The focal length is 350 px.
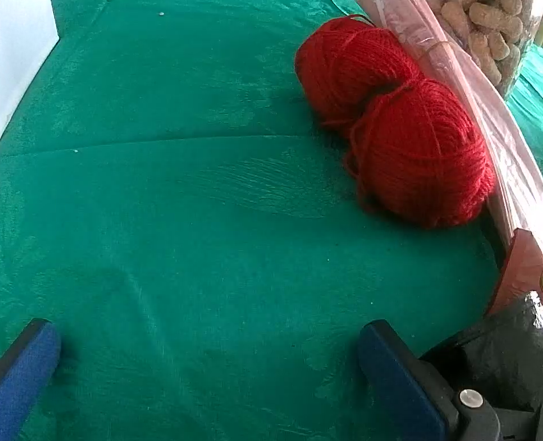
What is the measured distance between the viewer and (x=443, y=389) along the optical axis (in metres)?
0.07

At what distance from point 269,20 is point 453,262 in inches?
9.63

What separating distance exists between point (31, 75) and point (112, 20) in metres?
0.11

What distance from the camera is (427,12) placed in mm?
155

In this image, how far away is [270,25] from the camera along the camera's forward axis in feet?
0.88

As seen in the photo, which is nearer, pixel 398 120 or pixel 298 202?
pixel 398 120

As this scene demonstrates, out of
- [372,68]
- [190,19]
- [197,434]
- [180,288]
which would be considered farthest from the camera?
[190,19]

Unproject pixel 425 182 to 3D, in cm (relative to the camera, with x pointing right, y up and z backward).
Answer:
(6.3, 1.5, -13.3)

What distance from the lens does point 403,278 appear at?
0.462ft

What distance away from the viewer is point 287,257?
13.9 cm

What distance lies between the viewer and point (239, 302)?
124mm

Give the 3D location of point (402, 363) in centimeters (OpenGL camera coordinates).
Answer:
(3.8, -4.0, -8.9)

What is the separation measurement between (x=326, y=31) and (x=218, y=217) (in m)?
0.11

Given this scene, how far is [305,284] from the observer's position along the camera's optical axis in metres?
0.13

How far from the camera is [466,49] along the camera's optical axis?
0.19 metres

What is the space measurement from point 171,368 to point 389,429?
80mm

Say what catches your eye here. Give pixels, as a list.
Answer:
- black bag (505, 366)
